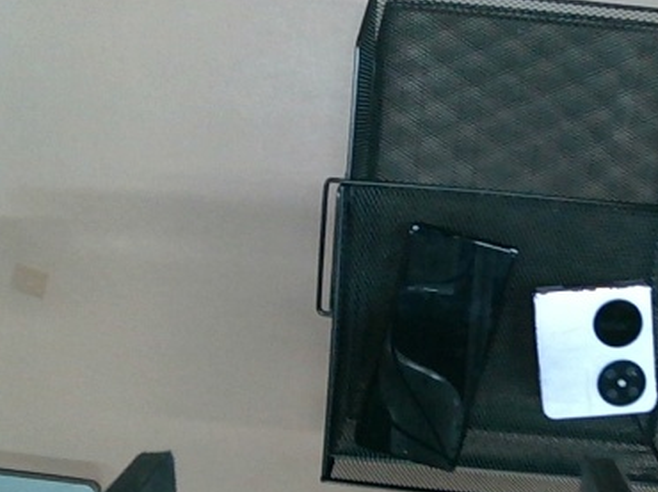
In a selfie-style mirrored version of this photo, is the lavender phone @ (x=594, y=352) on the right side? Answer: no
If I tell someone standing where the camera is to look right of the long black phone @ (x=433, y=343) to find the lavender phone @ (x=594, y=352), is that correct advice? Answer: yes
